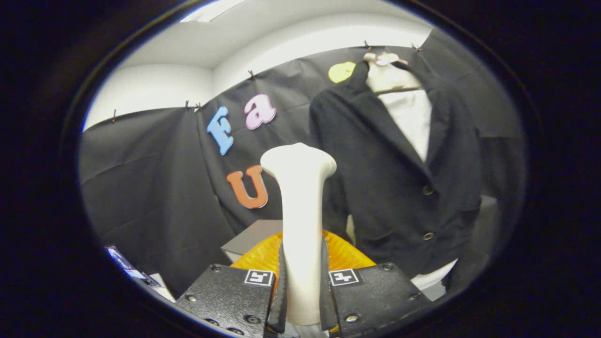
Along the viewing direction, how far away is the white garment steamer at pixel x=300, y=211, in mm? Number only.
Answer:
112
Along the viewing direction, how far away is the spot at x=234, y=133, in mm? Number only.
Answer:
825
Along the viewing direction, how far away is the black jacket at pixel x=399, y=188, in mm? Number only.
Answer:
244
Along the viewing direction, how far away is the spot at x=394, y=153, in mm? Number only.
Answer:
241
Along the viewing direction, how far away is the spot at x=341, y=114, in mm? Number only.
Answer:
281
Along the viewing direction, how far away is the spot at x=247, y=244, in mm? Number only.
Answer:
494
